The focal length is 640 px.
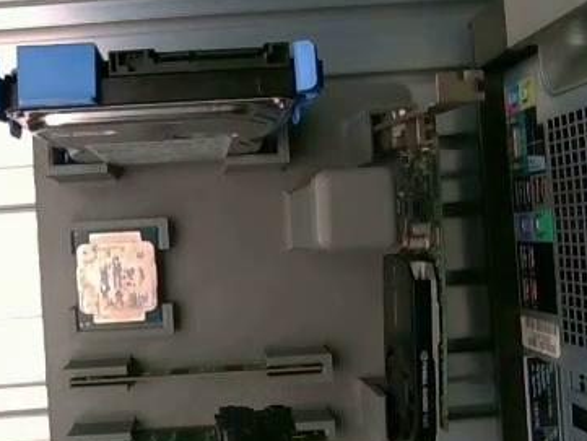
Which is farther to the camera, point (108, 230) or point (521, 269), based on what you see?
point (521, 269)

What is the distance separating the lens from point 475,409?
38.5 centimetres

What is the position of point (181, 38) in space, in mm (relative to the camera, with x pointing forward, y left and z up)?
(368, 65, 106)

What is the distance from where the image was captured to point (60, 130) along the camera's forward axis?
22.4 centimetres

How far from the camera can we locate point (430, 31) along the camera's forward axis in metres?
0.387

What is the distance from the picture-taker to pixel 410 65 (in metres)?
0.385

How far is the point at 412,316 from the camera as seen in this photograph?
0.302 metres

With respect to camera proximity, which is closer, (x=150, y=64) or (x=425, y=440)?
(x=150, y=64)

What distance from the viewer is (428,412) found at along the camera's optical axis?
302 mm

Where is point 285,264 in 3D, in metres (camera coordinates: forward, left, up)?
(0.364, 0.005, -0.025)

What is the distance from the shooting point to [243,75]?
21.8cm

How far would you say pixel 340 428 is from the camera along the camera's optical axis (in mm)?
366

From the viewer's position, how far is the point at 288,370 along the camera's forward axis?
1.137 feet

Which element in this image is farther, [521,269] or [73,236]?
[521,269]

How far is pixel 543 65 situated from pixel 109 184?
0.233 m

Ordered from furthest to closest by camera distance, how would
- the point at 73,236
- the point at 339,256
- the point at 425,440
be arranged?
the point at 339,256, the point at 73,236, the point at 425,440

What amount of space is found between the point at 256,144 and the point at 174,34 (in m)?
0.111

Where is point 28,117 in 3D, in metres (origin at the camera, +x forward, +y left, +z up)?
(0.215, 0.093, 0.036)

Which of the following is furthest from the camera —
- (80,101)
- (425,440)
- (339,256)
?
(339,256)

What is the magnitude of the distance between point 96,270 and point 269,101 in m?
0.167

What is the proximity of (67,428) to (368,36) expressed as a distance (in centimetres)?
28.5

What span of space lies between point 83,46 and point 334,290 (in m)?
0.210

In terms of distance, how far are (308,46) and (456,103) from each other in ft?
0.264
